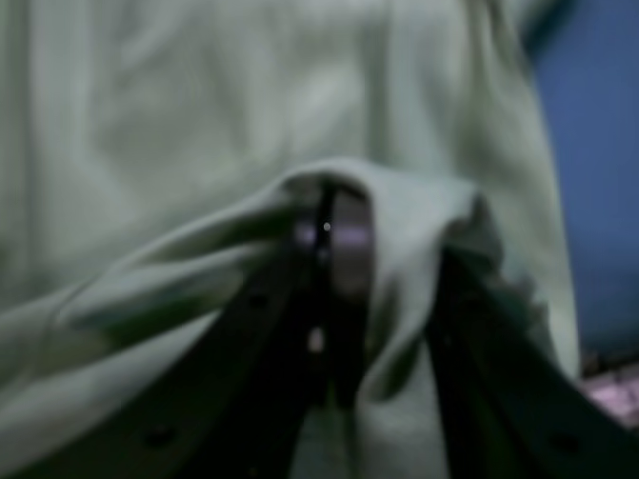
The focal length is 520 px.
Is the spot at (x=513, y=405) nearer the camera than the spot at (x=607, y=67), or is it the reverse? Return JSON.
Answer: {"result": "spot at (x=513, y=405)"}
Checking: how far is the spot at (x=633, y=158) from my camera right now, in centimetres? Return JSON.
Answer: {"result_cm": 16.6}
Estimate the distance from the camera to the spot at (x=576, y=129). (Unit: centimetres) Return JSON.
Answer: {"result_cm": 17.5}
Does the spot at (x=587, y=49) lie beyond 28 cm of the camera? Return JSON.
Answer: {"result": false}
